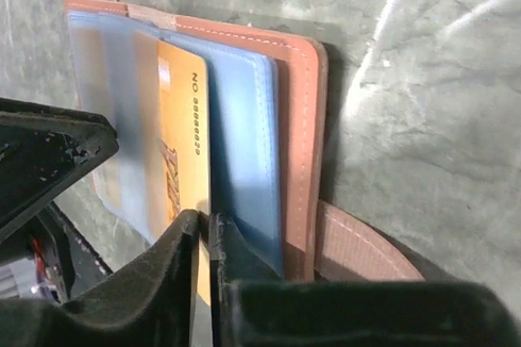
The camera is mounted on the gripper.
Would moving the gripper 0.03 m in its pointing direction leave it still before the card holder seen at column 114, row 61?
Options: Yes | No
Yes
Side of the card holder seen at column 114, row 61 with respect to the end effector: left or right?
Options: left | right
left
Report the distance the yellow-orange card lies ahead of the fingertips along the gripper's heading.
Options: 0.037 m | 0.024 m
0.024 m
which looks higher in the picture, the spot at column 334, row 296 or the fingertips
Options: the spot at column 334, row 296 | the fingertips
the fingertips
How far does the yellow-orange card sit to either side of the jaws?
Left 0.007 m
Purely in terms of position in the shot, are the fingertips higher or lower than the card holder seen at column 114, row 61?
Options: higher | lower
lower
